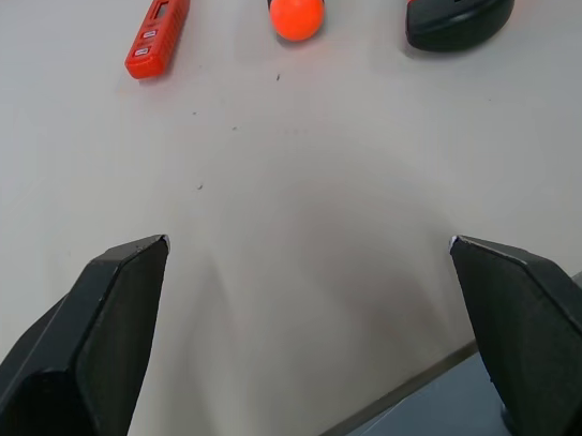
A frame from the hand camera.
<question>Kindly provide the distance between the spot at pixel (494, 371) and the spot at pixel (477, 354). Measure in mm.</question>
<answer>approximately 20 mm</answer>
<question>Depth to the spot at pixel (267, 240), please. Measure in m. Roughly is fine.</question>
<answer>approximately 0.13 m</answer>
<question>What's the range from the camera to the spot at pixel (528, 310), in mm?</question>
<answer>approximately 72 mm</answer>
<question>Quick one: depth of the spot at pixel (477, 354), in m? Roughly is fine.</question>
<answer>approximately 0.10 m</answer>
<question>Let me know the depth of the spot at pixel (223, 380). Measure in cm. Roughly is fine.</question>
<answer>approximately 11 cm</answer>
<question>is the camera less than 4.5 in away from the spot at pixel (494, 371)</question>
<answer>yes</answer>
